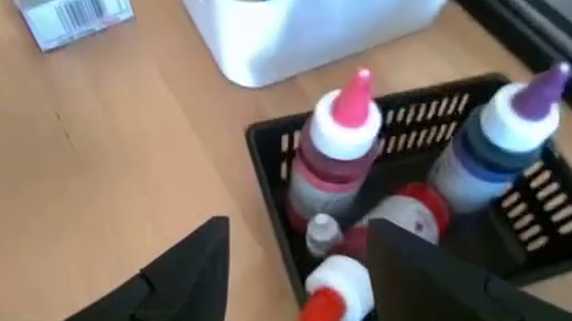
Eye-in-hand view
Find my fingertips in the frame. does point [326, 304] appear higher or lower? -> lower
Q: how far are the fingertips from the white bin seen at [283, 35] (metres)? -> 0.185 m
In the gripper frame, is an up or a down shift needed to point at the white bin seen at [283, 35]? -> up
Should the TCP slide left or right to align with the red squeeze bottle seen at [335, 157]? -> right
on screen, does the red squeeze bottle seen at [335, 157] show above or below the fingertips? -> above
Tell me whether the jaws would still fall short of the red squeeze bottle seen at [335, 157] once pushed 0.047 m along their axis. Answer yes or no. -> yes
